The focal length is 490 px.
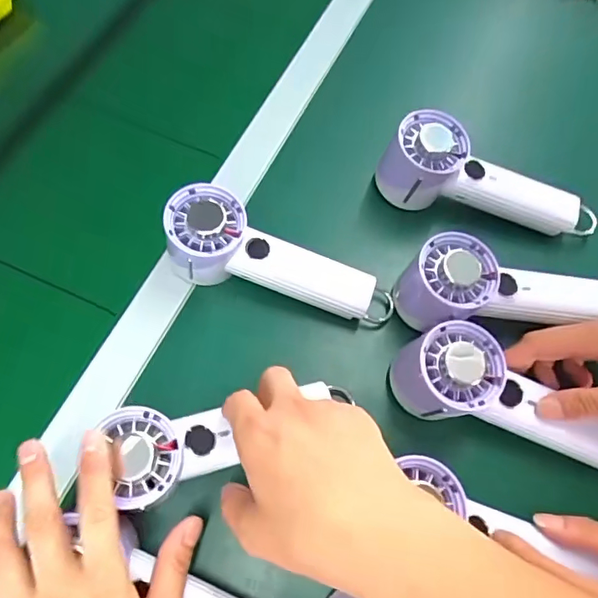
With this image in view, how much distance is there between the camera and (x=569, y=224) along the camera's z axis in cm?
44.1

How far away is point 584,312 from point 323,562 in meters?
0.299

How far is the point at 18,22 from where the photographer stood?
561 millimetres

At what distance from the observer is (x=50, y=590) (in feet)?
0.813

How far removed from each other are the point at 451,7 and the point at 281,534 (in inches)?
26.61

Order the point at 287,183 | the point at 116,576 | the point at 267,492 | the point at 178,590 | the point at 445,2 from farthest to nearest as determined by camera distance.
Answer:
the point at 287,183 > the point at 445,2 > the point at 178,590 > the point at 116,576 > the point at 267,492

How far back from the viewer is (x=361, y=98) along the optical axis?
792 millimetres

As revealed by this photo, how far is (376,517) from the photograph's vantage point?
216 mm

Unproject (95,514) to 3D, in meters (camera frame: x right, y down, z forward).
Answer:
(-0.113, 0.120, 0.262)

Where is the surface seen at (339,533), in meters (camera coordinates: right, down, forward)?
(0.018, 0.104, 0.213)

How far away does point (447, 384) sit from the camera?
343 millimetres

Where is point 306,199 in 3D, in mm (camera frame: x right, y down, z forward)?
(14, -200, 992)

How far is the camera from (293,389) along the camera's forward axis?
0.290 meters

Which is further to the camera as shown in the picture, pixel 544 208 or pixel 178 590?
pixel 544 208

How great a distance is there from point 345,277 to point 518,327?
0.148 metres

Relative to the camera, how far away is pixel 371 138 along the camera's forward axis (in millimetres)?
885

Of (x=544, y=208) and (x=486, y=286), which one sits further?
(x=544, y=208)

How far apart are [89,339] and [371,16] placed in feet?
1.658

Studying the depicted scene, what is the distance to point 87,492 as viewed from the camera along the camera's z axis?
0.872 ft

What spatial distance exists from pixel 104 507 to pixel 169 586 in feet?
0.215

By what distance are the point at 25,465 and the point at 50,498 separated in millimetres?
29

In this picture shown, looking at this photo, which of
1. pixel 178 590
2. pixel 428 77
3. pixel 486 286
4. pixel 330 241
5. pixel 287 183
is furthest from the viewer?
pixel 330 241

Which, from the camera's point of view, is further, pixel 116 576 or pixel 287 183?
pixel 287 183
